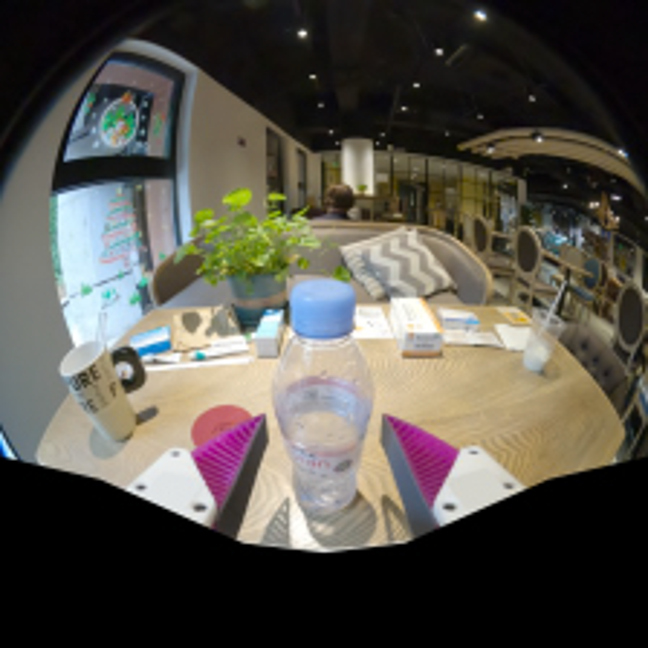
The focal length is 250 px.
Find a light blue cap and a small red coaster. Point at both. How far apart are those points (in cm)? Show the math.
Light blue cap: at (319, 308), depth ≈ 11.4 cm
Small red coaster: at (215, 420), depth ≈ 30.5 cm
Gap across the image ≈ 20.5 cm
Depth gap = 30.5 − 11.4 = 19.1 cm
Distance = √(gap across the image² + depth gap²) = √(20.5² + 19.1²) = 28.0 cm
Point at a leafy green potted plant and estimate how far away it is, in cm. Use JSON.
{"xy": [241, 247], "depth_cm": 47.5}
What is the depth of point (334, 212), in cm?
164.9
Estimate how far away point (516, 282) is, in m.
2.128
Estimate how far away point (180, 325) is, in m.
0.482
